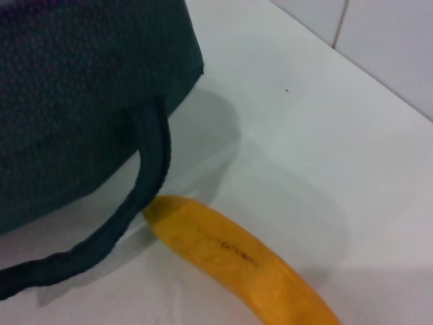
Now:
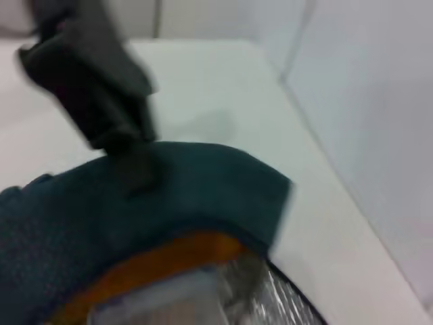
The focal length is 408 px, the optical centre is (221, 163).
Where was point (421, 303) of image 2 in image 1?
[324, 36]
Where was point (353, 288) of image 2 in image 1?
[243, 48]
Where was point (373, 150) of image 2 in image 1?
out of view
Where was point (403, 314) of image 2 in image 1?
[306, 53]
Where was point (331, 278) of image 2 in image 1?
[217, 48]
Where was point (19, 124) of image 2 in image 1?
out of view
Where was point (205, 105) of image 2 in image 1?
out of view
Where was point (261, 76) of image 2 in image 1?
out of view
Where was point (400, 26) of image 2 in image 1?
out of view
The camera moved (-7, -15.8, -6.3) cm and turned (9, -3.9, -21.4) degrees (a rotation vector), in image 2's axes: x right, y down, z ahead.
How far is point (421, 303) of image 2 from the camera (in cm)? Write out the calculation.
In image 1: (324, 36)
Lens distortion: small
Without the rotation = (324, 36) rotated by (-9, 3.9, 21.4) degrees = (378, 151)
Shift in y = 151 - 303 = -152 px
Pixels from centre = 151 - 163 = -12 px
Depth = (focal length × move down - pixels from centre × move ahead) / shift = (408 × (-15.8) - (-12) × (-6.3)) / (-152) = (-6446.4 - 75.6) / (-152) = -6522 / (-152) = 42.9 cm
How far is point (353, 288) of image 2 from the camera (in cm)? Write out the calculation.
In image 1: (243, 48)
Lens distortion: small
Without the rotation = (243, 48) rotated by (-9, 3.9, 21.4) degrees = (297, 133)
Shift in y = 133 - 288 = -155 px
Pixels from centre = 133 - 163 = -30 px
Depth = (focal length × move down - pixels from centre × move ahead) / shift = (408 × (-15.8) - (-30) × (-6.3)) / (-155) = (-6446.4 - 189) / (-155) = -6635.4 / (-155) = 42.8 cm
